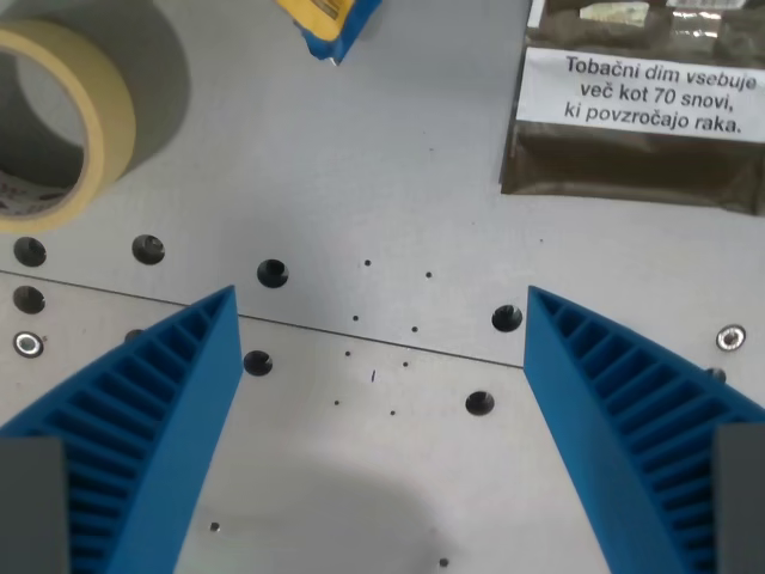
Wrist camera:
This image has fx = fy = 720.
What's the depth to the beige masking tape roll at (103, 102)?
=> Around 34.1 cm
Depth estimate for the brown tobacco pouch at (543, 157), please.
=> Around 38.3 cm
